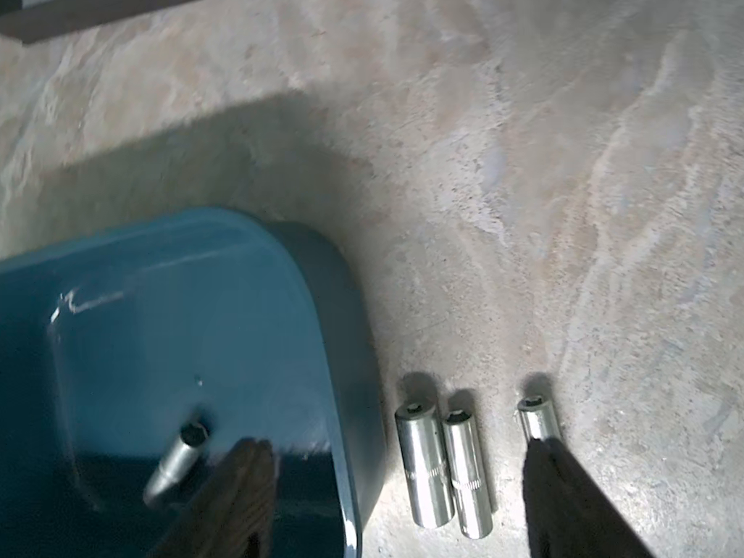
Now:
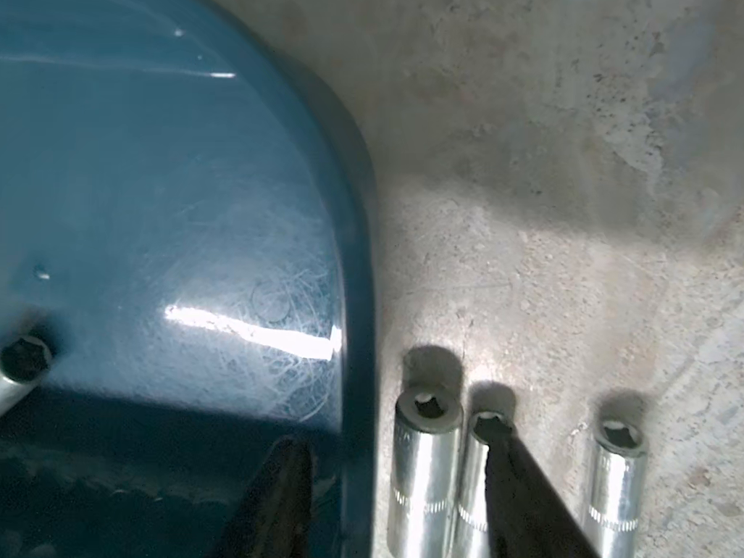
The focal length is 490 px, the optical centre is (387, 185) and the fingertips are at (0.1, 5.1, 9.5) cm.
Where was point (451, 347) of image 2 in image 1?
[425, 370]
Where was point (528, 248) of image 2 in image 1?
[449, 295]
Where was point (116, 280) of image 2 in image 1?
[235, 376]
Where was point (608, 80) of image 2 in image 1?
[460, 189]
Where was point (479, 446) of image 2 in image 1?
[450, 429]
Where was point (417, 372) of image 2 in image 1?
[410, 393]
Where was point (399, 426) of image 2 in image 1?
[398, 425]
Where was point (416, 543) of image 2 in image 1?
[428, 506]
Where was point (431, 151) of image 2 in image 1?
[383, 253]
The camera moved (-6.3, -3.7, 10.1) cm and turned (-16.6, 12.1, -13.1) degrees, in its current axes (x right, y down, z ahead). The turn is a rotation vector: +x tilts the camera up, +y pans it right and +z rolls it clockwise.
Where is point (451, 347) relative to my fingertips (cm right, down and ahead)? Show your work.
Same point in image 1: (425, 370)
Lens distortion: small
With the camera's turn undone = (425, 370) rotated by (16.6, -12.1, 13.1) degrees = (297, 214)
Disparity in x = 297 - 451 = -154 px
Pixels from centre = 297 - 387 = -90 px
Depth = (focal length · move right - pixels from centre · move ahead) / disparity = (490 · (-6.3) - (-90) · 10.1) / (-154) = (-3087 - (-909)) / (-154) = -2178 / (-154) = 14.1 cm
Right of the camera ≈ 1.8 cm
Down from the camera ≈ 4.4 cm
Offset = (right, down, depth) - fingertips = (1.8, 4.4, 14.1) - (0.1, 5.1, 9.5) = (1.7, -0.7, 4.6) cm
Between the fingers? no
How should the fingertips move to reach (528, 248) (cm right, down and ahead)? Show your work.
Same point in image 1: (449, 295)
Lens distortion: small
With the camera's turn undone = (449, 295) rotated by (16.6, -12.1, 13.1) degrees = (335, 151)
Disparity in x = 335 - 528 = -193 px
Pixels from centre = 335 - 387 = -52 px
Depth = (focal length · move right - pixels from centre · move ahead) / disparity = (490 · (-6.3) - (-52) · 10.1) / (-193) = (-3087 - (-525.2)) / (-193) = -2561.8 / (-193) = 13.3 cm
Right of the camera = (x - centre x) · depth / focal length = (528 - 387) · 13.3 / 490 = 3.8 cm
Down from the camera = (y - centre y) · depth / focal length = (248 - 185) · 13.3 / 490 = 1.7 cm
Offset = (right, down, depth) - fingertips = (3.8, 1.7, 13.3) - (0.1, 5.1, 9.5) = (3.7, -3.4, 3.8) cm
Between the fingers? no
